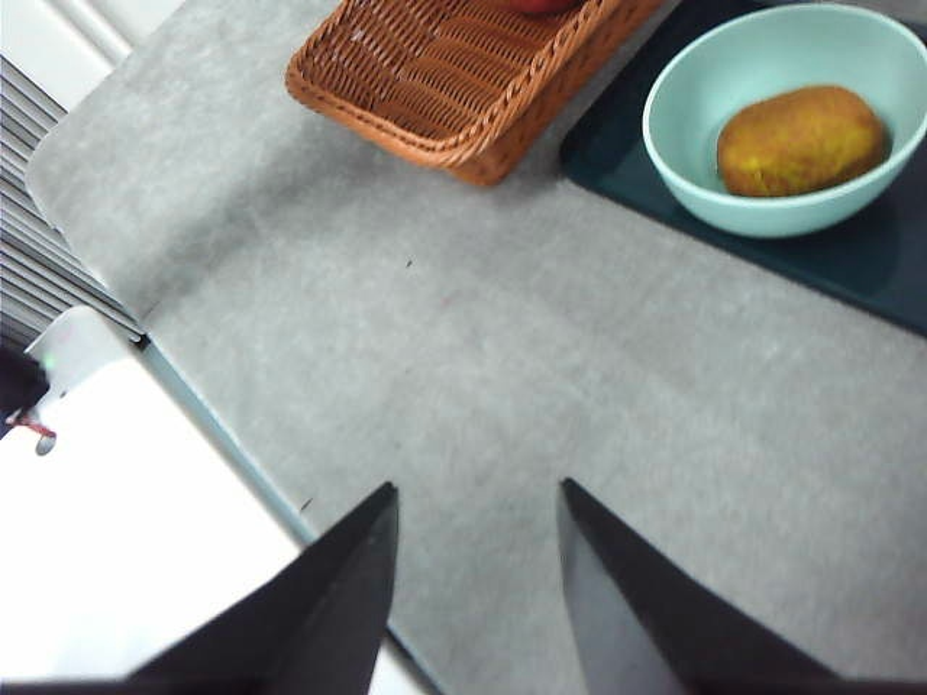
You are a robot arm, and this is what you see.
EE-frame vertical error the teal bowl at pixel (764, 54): Up by 9 centimeters.
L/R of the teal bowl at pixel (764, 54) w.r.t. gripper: Right.
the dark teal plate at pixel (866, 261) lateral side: Right.
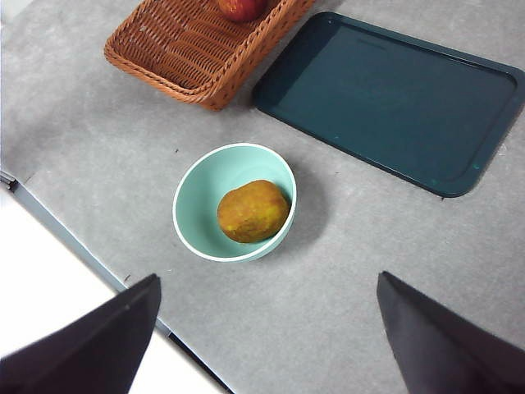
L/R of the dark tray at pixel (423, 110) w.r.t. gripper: Right.
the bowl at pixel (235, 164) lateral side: Left.
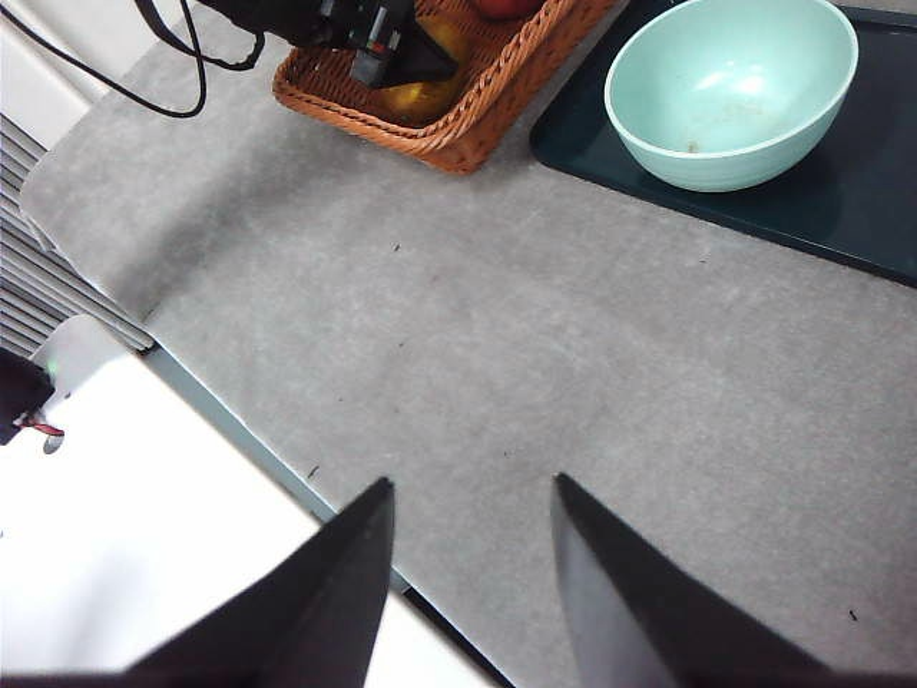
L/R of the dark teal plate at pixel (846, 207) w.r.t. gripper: Right.
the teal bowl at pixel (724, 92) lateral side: Right.
